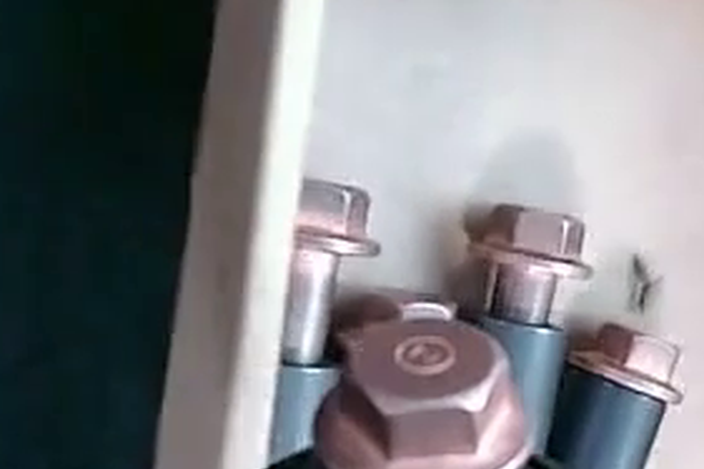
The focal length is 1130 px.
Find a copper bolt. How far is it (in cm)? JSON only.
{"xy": [529, 249], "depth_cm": 20.6}
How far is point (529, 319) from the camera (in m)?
0.21
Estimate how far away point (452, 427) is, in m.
0.11
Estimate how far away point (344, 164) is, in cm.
20.1
